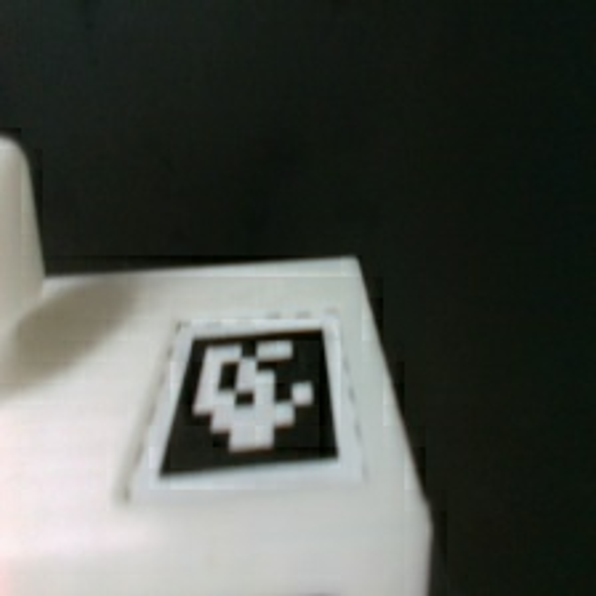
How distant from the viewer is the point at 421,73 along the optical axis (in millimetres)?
122

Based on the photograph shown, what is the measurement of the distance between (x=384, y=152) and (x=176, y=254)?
6.6 cm

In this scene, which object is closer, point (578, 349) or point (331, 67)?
point (331, 67)

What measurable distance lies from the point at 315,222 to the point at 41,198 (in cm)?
8.1

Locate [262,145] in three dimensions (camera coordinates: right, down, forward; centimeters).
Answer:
(-1.2, -2.5, 12.4)

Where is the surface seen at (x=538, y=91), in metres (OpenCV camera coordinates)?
(0.070, -0.034, 0.125)

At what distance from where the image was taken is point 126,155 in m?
0.123

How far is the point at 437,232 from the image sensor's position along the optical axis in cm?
13.3

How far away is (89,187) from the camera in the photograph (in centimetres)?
12.5

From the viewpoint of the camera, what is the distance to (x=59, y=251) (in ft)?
0.420

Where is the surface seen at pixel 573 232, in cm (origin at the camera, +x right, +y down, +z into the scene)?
(8.7, -1.1, 13.5)

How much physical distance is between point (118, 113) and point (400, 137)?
8.2cm

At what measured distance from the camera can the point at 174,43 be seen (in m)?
0.118

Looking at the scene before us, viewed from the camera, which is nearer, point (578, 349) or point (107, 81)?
point (107, 81)

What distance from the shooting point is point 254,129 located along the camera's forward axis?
0.405 ft

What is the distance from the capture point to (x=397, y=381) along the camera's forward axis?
0.143 m

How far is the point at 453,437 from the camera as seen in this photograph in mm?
148

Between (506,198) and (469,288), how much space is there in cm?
1.9

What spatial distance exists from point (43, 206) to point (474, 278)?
0.438 ft

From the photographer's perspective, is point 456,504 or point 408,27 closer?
point 408,27

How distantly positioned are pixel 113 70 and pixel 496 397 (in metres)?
0.135
